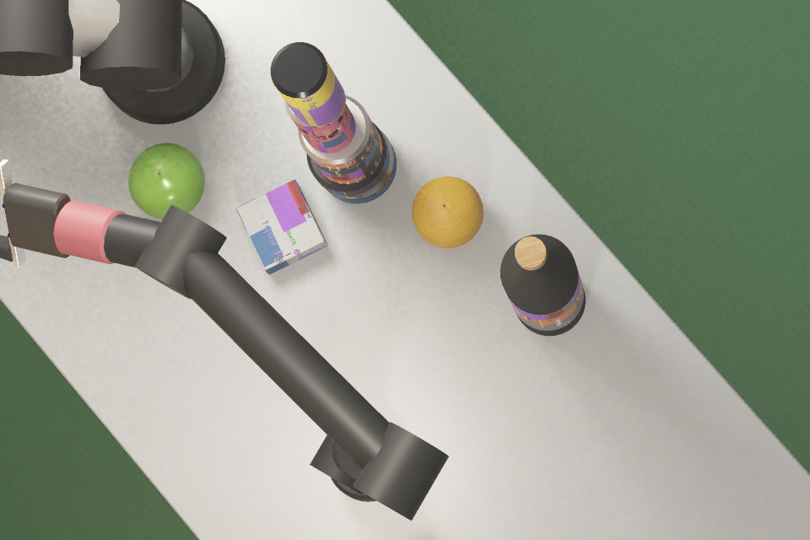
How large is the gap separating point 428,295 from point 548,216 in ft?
0.505

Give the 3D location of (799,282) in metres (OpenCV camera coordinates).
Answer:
(0.540, 0.017, 3.771)

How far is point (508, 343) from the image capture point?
2.915 metres

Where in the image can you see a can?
(308, 84)

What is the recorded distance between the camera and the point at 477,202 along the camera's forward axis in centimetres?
289.1

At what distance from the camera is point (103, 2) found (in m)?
2.787

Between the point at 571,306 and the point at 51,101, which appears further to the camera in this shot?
the point at 51,101

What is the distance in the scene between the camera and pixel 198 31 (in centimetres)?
297.5

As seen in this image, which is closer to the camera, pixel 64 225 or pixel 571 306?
pixel 64 225

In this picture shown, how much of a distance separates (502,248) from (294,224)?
22.3 cm

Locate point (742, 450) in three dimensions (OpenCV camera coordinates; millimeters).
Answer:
(352, 189, 2869)

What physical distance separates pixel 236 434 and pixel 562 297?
421mm

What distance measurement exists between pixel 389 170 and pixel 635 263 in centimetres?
94.1

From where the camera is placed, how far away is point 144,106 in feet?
9.736

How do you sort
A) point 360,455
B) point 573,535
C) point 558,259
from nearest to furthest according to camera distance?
point 360,455 → point 558,259 → point 573,535

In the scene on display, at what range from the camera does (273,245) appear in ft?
9.627

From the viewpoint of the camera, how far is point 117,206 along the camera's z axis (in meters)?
2.989

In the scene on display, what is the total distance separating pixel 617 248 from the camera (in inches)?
149.91
